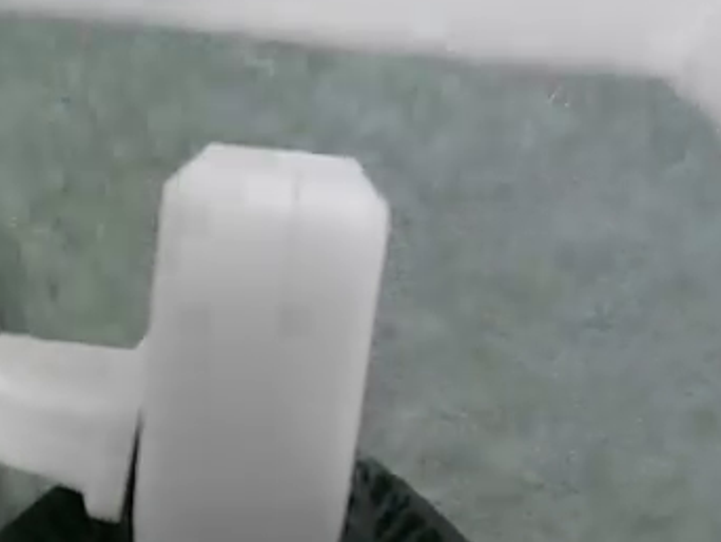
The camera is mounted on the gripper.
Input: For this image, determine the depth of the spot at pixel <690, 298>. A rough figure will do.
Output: ~37 centimeters
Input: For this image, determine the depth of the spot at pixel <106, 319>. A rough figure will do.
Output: ~26 centimeters
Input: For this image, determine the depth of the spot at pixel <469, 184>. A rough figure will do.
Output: ~37 centimeters
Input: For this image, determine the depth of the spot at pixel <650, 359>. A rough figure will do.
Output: ~34 centimeters
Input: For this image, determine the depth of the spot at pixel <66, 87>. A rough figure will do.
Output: ~31 centimeters
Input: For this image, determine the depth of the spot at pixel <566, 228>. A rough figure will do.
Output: ~37 centimeters
